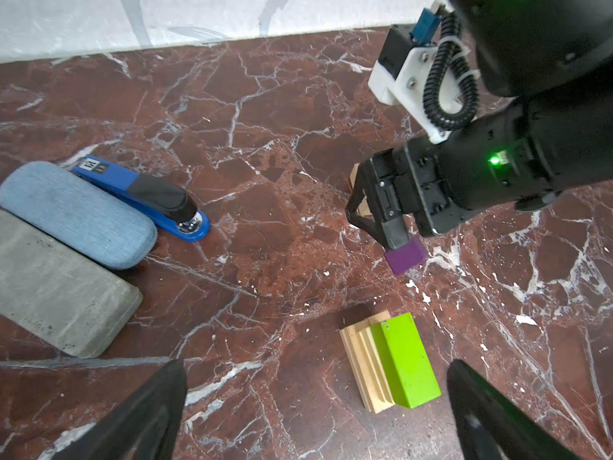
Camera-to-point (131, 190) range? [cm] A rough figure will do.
27 cm.
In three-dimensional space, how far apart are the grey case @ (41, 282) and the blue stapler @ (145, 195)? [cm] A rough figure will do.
11 cm.
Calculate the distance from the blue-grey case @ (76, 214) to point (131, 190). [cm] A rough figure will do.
6 cm.
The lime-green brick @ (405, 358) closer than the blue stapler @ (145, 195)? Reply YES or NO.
YES.
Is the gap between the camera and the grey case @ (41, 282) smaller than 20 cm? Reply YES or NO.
NO.
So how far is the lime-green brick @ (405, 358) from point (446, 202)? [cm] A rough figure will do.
12 cm.
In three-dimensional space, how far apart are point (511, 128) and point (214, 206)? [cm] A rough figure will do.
30 cm.
